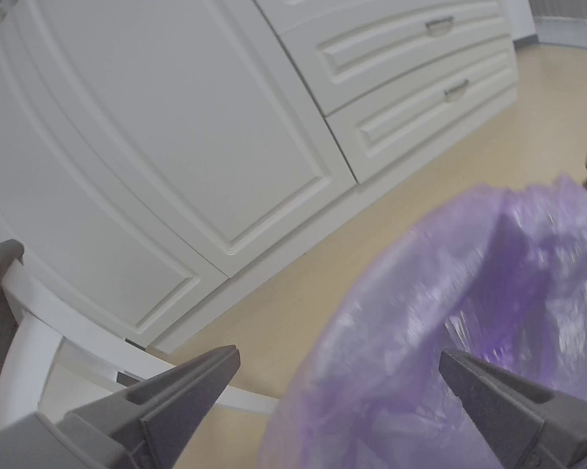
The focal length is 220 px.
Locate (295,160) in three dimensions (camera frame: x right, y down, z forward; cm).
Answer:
(0.1, -15.8, 46.3)

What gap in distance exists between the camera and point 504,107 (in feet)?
1.651

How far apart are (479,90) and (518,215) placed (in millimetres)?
710

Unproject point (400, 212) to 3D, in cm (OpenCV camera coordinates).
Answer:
(25.6, -5.5, 49.1)

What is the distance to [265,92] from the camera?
383 mm

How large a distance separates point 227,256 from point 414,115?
1.905ft

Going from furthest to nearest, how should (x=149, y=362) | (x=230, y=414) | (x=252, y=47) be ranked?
(x=230, y=414), (x=252, y=47), (x=149, y=362)

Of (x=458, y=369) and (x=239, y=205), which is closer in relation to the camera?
(x=458, y=369)

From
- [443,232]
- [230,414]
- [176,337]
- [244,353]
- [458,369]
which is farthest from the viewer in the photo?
[176,337]

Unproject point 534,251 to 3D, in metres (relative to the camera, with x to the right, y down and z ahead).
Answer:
(0.132, 0.008, 0.076)

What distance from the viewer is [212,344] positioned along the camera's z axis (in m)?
0.567

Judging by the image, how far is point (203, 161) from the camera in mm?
419

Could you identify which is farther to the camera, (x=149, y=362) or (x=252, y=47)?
(x=252, y=47)

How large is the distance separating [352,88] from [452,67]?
1.059 ft

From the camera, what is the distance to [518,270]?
0.084 m

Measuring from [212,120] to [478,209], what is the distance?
436 millimetres

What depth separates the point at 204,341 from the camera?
1.948ft

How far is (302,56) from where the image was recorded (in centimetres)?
35.7

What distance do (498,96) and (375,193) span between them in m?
0.603

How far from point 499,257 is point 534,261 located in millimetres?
22

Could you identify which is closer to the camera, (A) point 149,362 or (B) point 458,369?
(B) point 458,369

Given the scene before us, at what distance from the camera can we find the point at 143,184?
405 mm

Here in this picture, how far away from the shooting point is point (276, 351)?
0.436 metres
